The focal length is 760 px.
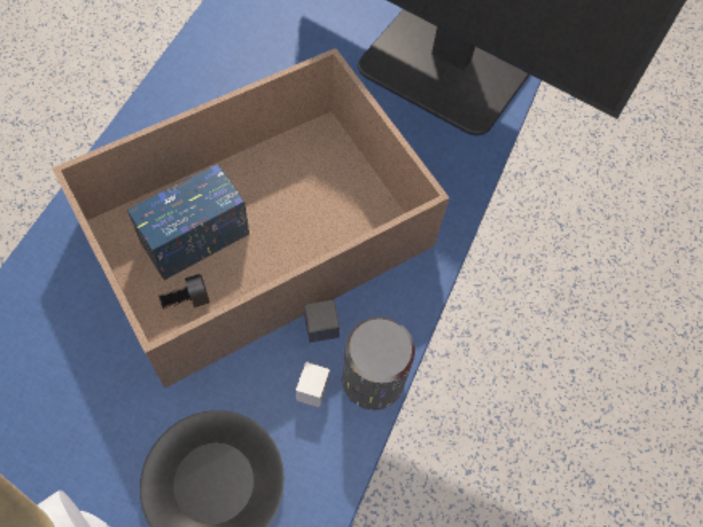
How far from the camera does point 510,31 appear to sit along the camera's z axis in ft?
3.256

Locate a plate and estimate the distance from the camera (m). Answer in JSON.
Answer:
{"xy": [211, 484], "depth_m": 0.841}

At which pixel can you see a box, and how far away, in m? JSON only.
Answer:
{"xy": [190, 220], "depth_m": 0.895}

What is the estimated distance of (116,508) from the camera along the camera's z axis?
828 mm

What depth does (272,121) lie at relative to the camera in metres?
1.023

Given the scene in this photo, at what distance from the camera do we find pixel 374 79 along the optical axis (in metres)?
1.102

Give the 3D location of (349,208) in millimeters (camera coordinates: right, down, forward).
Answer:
(-2, -73, 1009)

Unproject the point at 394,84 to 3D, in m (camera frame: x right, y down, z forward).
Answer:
(0.063, -0.259, 1.098)

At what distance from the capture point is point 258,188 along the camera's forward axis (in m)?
1.015

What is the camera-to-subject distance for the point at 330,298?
94.2 centimetres

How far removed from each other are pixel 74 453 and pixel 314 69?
0.545 metres

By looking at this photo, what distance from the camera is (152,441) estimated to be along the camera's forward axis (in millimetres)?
863

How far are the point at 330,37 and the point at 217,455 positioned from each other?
63.7cm

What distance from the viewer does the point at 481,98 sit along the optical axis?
1094 millimetres

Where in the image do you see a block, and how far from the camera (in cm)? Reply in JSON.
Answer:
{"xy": [322, 320], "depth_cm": 89.9}
